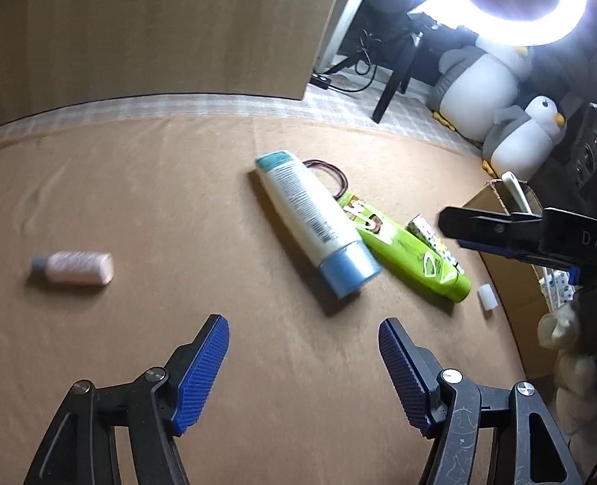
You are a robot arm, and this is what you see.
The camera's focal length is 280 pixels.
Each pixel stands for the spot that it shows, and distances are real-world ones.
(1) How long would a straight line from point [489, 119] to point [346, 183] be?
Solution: 37.8 centimetres
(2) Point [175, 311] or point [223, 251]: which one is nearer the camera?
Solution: point [175, 311]
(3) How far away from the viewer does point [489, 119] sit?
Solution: 39.3 centimetres
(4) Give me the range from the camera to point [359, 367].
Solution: 18.9 centimetres
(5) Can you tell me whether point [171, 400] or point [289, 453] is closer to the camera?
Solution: point [171, 400]
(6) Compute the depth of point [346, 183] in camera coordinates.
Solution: 27.3 centimetres
